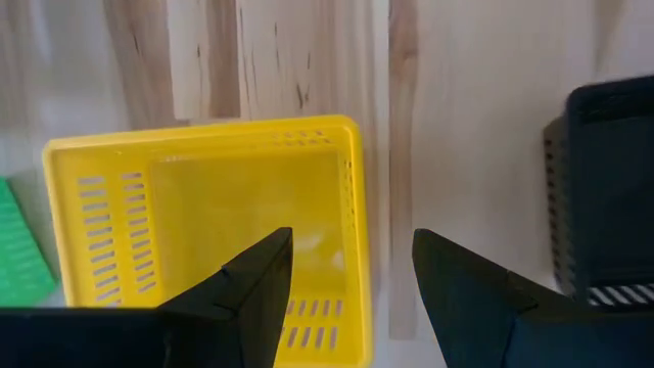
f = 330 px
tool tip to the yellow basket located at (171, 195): 6 inches
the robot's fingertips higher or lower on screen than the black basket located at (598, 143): lower
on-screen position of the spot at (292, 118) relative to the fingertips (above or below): above
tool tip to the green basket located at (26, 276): 9 inches
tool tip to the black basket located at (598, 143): 6 inches
